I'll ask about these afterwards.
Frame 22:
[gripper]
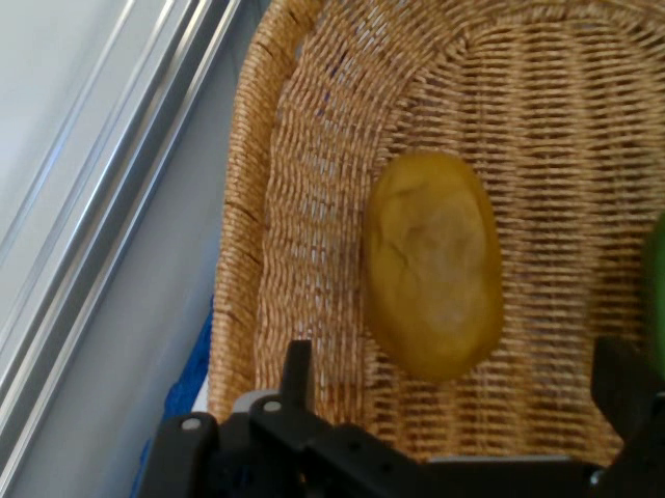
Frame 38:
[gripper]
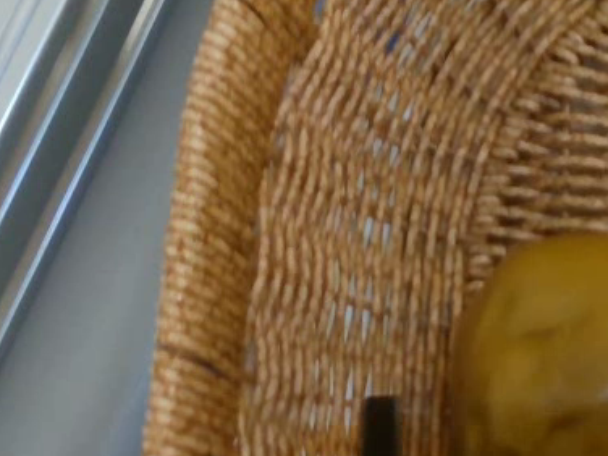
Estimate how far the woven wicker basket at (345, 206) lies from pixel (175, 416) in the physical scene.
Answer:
7.0 centimeters
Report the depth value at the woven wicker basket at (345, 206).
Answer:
22.7 centimeters
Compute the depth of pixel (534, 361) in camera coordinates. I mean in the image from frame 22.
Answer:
26.4 centimeters
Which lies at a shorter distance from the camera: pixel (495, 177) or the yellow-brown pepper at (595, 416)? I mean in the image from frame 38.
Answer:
the yellow-brown pepper at (595, 416)
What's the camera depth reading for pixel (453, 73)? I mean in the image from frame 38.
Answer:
23.9 centimeters
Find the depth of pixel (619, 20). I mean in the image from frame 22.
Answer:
29.5 centimeters
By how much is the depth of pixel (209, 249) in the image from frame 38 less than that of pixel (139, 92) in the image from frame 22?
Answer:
22.3 centimeters
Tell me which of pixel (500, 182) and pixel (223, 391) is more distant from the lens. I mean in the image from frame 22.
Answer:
pixel (500, 182)
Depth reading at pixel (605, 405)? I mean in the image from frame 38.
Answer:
16.1 centimeters
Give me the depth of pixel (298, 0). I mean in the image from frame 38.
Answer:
20.8 centimeters
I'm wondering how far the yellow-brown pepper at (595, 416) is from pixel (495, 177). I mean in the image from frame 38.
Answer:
8.8 centimeters
